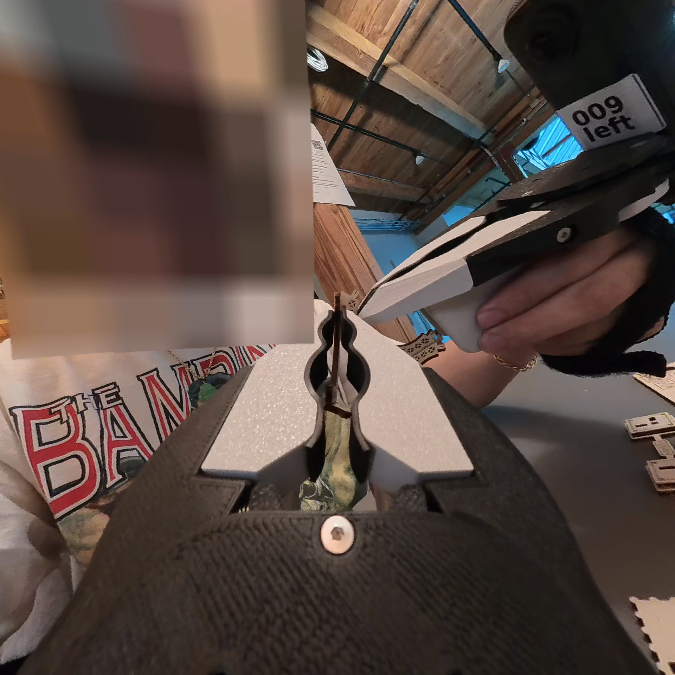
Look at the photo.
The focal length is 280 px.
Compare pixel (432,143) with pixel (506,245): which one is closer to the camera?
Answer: Pixel (506,245).
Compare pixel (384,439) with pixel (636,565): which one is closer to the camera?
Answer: Pixel (384,439).
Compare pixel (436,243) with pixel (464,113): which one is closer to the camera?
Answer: Pixel (436,243).
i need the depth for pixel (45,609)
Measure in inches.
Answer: 8.4 inches.
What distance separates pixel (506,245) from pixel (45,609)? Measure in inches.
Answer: 15.4 inches.
